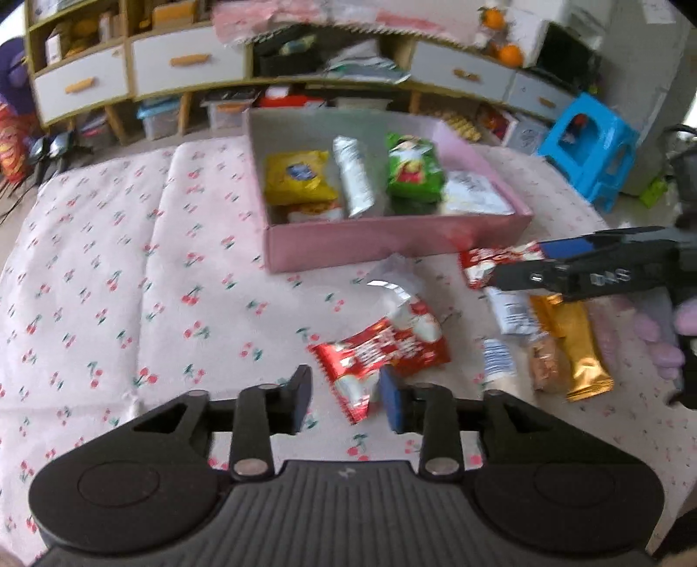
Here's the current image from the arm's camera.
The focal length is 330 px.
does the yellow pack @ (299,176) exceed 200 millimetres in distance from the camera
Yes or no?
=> Yes
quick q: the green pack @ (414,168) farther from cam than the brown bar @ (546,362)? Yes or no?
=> Yes
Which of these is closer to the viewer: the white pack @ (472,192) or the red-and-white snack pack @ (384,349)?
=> Should be the red-and-white snack pack.
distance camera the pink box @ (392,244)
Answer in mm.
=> It's 242 millimetres away.
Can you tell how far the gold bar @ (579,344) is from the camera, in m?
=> About 0.216 metres from the camera.
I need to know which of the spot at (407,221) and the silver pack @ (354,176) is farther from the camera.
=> The silver pack @ (354,176) is the farther one.
